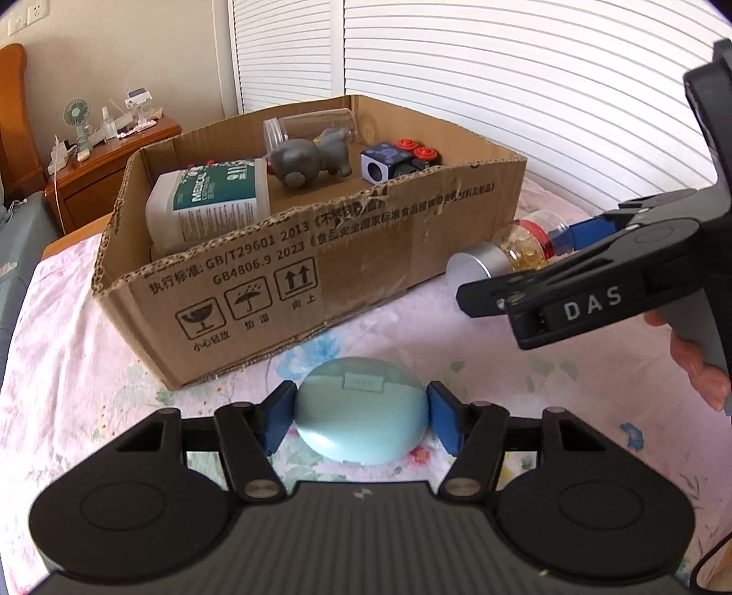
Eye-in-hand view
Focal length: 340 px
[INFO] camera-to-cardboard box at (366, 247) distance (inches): 6.6
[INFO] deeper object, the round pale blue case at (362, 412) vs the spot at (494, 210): spot at (494, 210)
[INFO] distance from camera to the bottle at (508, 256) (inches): 6.9
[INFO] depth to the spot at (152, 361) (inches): 5.4
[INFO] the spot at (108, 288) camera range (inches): 4.6
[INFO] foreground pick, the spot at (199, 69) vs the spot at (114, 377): spot at (114, 377)
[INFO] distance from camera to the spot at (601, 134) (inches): 12.9
